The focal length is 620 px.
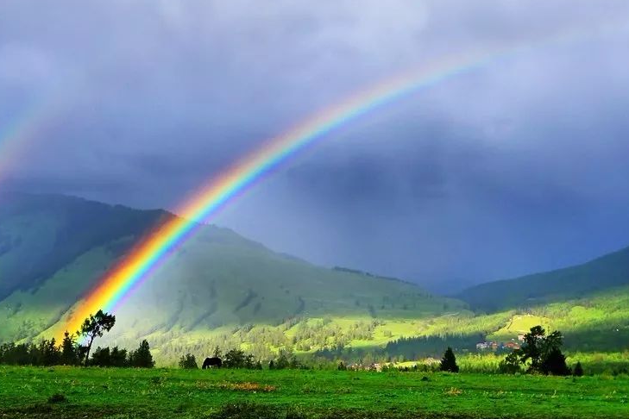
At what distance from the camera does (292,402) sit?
37.9 metres

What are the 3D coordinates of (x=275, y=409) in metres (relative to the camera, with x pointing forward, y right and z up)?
(35.34, -2.22, -11.42)

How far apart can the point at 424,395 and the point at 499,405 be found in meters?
6.30

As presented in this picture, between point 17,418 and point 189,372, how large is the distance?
25.9 m

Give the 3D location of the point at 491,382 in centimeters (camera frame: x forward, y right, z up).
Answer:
(4860, 1381, -1358)

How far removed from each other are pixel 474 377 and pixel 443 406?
18.9 meters

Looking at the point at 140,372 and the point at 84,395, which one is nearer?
the point at 84,395

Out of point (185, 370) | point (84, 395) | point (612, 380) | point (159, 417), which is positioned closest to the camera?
point (159, 417)

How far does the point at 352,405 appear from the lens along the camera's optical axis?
120 feet

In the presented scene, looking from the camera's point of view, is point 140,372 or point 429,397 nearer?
point 429,397

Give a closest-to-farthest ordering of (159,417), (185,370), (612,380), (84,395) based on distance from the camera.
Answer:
1. (159,417)
2. (84,395)
3. (612,380)
4. (185,370)

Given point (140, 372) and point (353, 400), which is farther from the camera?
point (140, 372)

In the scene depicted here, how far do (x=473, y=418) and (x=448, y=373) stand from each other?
27148mm

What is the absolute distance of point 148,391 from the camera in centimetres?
4206

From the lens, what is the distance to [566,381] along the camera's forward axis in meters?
49.2

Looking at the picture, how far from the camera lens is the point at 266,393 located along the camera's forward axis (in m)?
42.3

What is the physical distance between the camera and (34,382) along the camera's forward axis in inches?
1831

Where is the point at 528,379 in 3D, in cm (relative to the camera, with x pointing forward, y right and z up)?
(5088, 1748, -1400)

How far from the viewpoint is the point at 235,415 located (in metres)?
34.3

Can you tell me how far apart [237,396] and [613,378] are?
33.6 metres

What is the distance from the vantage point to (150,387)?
44617 millimetres

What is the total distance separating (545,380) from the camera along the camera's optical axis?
5024cm

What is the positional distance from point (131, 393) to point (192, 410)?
7828mm
